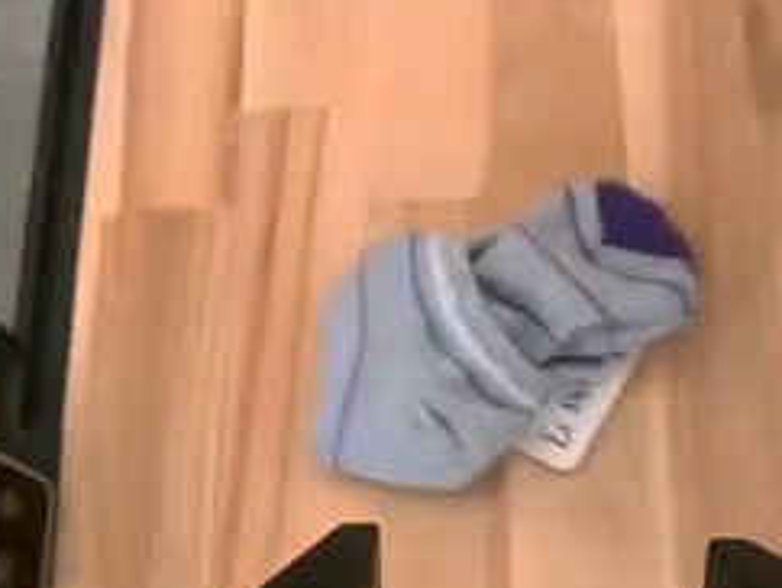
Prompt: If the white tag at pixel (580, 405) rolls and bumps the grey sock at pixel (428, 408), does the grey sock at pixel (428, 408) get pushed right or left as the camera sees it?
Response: Left.

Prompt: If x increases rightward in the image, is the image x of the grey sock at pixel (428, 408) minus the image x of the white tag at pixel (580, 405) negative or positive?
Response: Negative.

